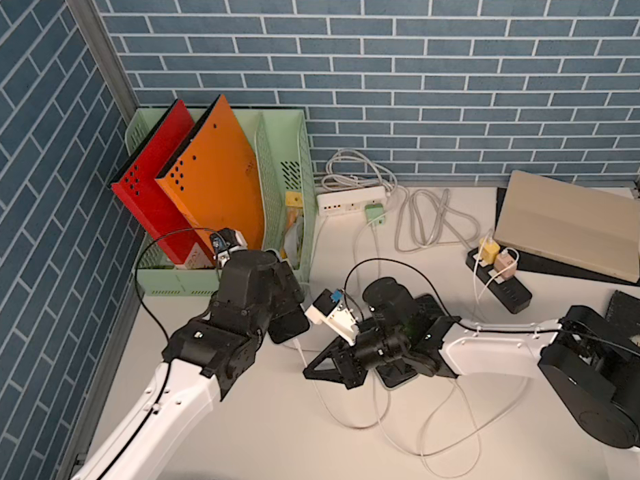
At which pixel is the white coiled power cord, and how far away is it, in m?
(421, 215), 1.179 m
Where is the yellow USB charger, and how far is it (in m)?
(488, 249), 1.025 m
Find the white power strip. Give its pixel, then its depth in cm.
(346, 202), 114.9 cm
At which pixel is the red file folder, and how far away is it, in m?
(137, 188), 0.843 m
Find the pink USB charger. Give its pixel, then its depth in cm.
(505, 263), 100.0 cm
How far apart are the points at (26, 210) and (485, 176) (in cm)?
93.9
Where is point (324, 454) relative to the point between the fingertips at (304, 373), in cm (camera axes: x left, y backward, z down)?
-3.2, -1.0, 13.6
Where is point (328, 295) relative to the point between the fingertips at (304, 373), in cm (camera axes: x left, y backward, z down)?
-4.3, 3.3, -13.1
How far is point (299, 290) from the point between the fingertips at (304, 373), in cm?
16.3
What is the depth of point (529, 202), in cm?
123.1
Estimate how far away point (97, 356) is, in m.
0.983
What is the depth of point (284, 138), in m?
1.029
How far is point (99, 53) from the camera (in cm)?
96.9
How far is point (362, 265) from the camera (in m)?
0.835
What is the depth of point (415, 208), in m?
1.194
